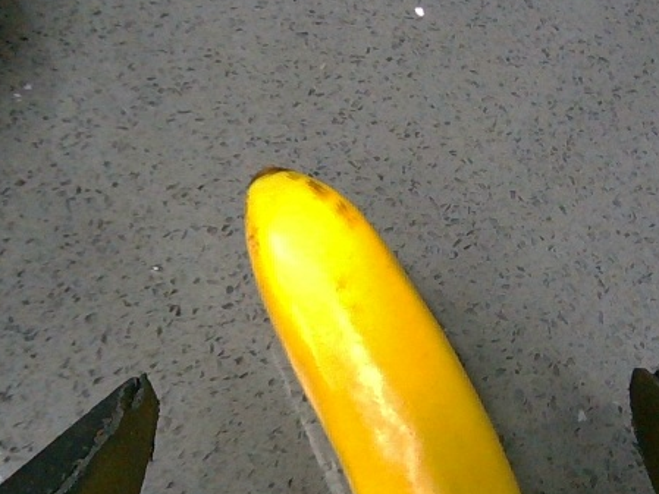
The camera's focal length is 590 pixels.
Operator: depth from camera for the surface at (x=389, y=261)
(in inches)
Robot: ~5.5in
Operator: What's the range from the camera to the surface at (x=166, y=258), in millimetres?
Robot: ~172mm
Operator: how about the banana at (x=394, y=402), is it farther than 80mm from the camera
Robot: Yes
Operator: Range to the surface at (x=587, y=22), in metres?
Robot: ~0.229m
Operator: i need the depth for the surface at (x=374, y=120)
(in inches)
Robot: ~7.9in
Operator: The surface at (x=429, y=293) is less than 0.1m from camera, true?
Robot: No
